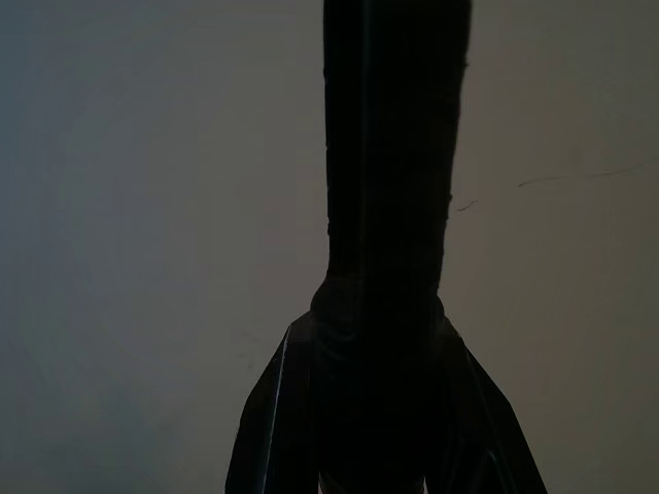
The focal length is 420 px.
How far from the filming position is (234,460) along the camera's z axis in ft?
0.211

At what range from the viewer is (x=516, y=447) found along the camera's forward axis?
2.53 inches

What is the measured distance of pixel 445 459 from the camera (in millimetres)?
68

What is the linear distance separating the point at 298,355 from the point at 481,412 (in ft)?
0.105

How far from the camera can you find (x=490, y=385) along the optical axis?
0.072m

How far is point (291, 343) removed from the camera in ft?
0.255

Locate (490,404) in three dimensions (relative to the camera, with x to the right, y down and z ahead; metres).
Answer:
(0.027, 0.027, 0.069)

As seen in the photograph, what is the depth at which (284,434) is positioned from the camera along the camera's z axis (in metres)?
0.064

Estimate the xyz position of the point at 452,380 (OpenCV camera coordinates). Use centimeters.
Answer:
(2.1, 2.4, 7.1)

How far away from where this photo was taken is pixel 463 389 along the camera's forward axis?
0.230 feet

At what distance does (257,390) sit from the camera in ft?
0.235

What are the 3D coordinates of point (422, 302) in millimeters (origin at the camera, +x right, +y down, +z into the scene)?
(15, 10, 69)

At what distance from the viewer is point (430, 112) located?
0.067 m
